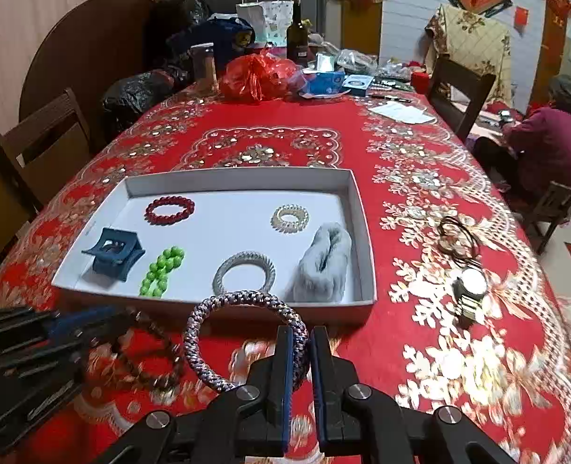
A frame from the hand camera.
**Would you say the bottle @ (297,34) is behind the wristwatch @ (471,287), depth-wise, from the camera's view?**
Yes

